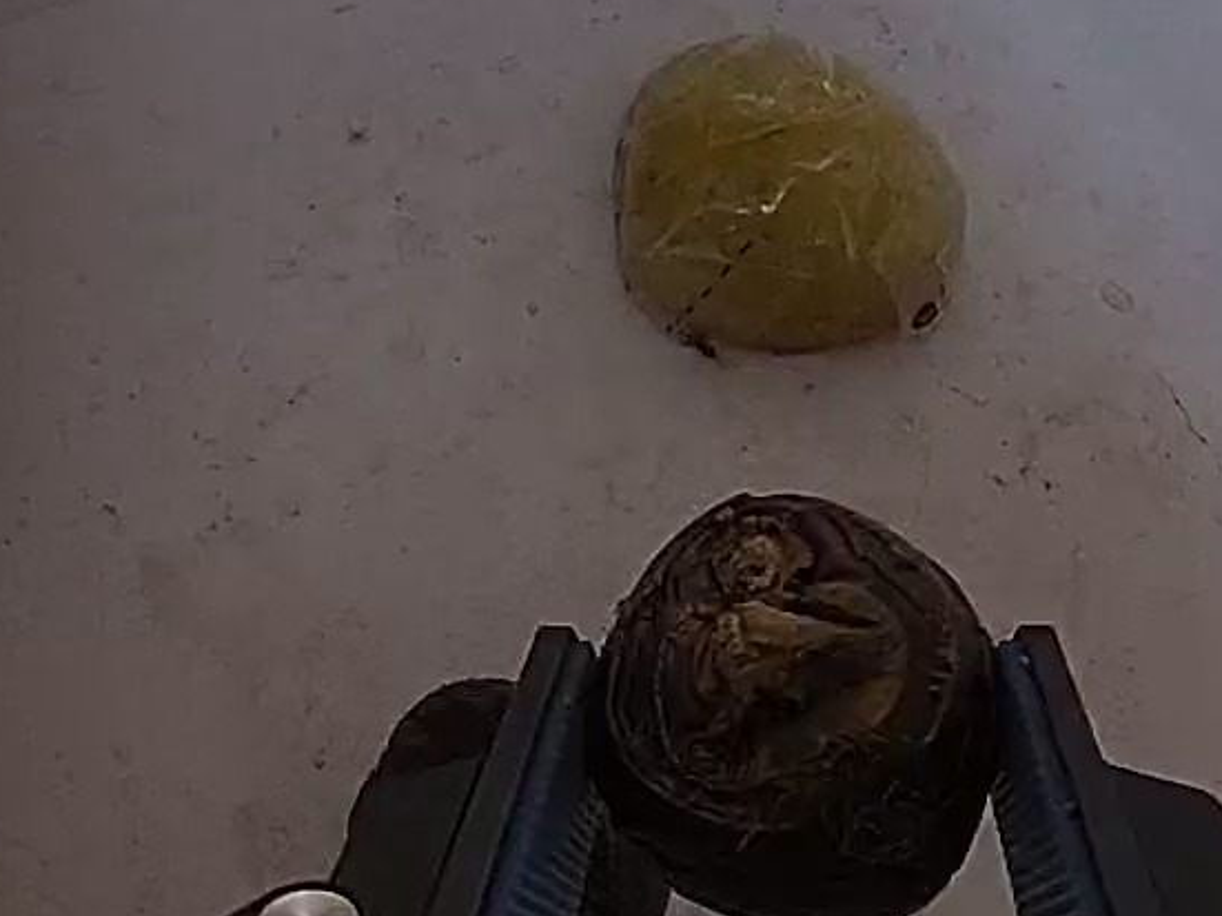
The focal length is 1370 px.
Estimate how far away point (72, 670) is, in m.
0.17
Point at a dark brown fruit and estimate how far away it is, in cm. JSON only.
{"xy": [795, 768], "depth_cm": 10.7}
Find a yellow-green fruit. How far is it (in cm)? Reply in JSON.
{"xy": [783, 198], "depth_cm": 21.7}
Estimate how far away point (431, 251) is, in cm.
22.4
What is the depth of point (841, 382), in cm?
23.1
